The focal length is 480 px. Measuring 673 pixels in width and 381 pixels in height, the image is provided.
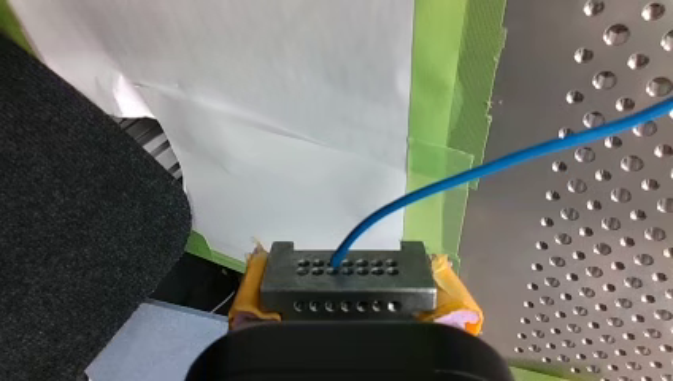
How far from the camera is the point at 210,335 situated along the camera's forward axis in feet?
1.63

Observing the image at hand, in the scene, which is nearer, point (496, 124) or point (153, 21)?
point (496, 124)

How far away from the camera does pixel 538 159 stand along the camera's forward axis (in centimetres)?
24.5

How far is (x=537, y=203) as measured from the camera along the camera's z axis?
265 millimetres

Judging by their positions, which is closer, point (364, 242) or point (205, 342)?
point (364, 242)

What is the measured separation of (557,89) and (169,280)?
0.73m

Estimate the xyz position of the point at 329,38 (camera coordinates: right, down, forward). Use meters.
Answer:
(-0.005, -0.091, 0.264)

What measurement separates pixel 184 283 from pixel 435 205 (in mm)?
642

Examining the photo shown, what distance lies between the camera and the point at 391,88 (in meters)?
0.26

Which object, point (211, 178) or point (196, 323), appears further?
point (196, 323)

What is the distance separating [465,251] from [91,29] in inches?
13.36

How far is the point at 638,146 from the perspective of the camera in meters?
0.21

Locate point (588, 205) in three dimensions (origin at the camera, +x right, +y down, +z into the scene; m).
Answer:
(0.130, 0.001, 0.251)

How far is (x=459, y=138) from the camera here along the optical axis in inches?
10.24

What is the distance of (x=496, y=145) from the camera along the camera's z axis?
0.826 feet

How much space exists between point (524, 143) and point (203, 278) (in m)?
0.73

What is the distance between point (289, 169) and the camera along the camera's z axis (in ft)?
1.19
